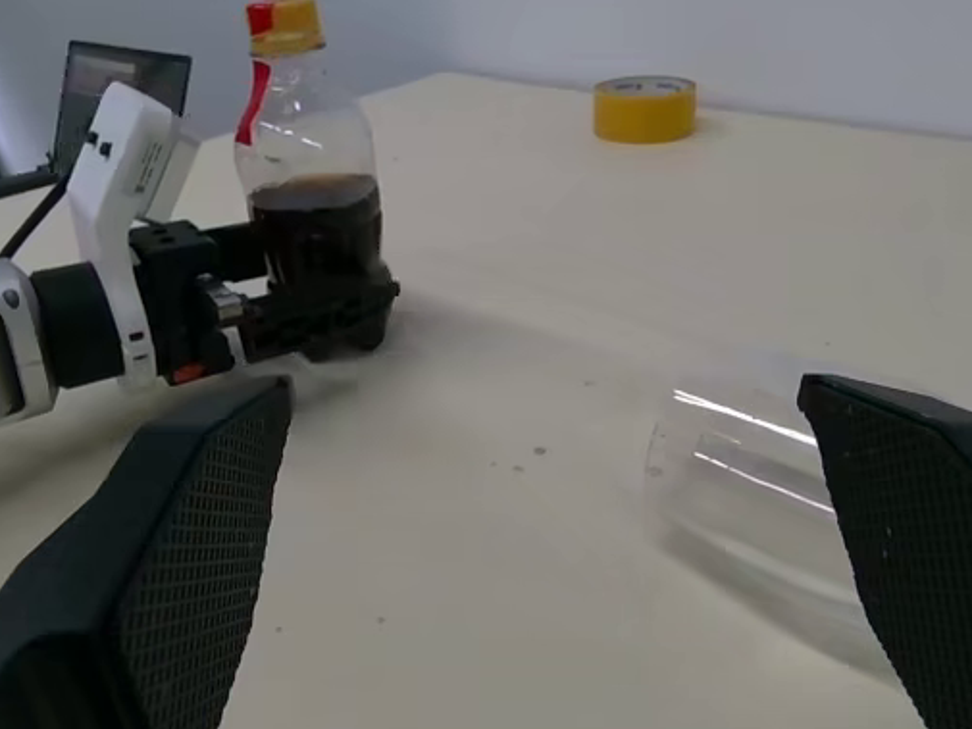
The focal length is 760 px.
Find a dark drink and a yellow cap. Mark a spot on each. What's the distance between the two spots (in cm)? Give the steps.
Dark drink: at (318, 222), depth ~ 32.3 cm
Yellow cap: at (283, 24), depth ~ 30.4 cm
Gap across the image ~ 7.8 cm
Depth gap = 32.3 - 30.4 = 1.9 cm
Straight-line distance = sqrt(gap across the image**2 + depth gap**2) = sqrt(7.8**2 + 1.9**2) = 8.0 cm
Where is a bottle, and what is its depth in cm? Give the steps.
Position in the image: (306, 158)
Opposite edges: (235, 149), (370, 129)
Size in pixels = sqrt((370 - 235)**2 + (149 - 129)**2) = 136 px
Physical size ~ 6.0 cm
Distance from the camera = focal length * physical size / size in pixels = 760 * 6.0 / 136 = 33.5 cm
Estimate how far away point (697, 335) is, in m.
0.350
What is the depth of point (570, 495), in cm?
26.7
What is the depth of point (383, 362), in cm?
34.6
